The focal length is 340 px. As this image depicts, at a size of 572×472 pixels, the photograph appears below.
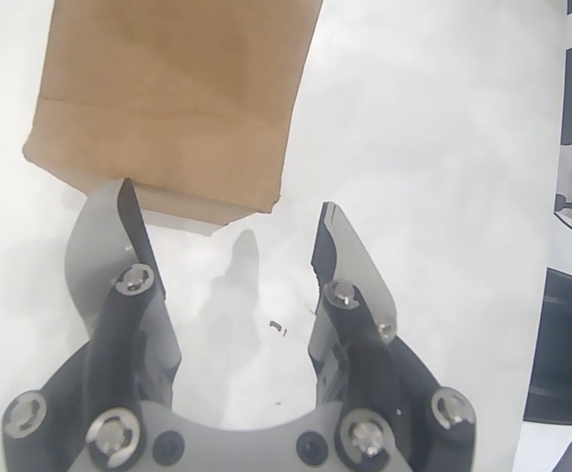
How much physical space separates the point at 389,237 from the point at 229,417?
0.488 ft

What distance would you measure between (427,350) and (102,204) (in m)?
0.227

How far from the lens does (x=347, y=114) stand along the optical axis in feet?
0.745

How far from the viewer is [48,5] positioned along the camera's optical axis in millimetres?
161

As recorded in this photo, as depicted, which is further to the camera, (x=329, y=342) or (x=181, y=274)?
(x=181, y=274)

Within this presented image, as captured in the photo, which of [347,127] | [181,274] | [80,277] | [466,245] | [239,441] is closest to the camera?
[239,441]

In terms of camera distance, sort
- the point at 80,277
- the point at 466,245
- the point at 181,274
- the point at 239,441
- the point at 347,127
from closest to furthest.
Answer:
1. the point at 239,441
2. the point at 80,277
3. the point at 181,274
4. the point at 347,127
5. the point at 466,245

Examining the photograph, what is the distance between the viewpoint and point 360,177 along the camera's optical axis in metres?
0.229

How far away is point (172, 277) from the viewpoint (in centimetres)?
18.3

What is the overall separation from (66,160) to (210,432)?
0.280ft

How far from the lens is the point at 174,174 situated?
105 mm

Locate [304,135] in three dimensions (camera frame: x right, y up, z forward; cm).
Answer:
(1.2, 6.4, 21.5)

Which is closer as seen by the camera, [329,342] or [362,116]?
[329,342]

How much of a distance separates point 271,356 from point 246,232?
74 mm

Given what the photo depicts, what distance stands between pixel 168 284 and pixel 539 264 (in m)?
0.282

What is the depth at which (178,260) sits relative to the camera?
184 millimetres

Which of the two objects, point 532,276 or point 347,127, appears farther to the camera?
point 532,276

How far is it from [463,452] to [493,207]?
0.780 feet

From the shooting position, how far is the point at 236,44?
0.342 feet

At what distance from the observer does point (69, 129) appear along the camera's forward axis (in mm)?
93

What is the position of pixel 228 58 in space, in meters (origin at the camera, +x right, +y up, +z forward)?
(-0.018, 0.057, 0.104)

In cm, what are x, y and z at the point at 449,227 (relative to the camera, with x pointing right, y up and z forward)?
(11.6, 0.6, 25.3)

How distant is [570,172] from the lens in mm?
1357
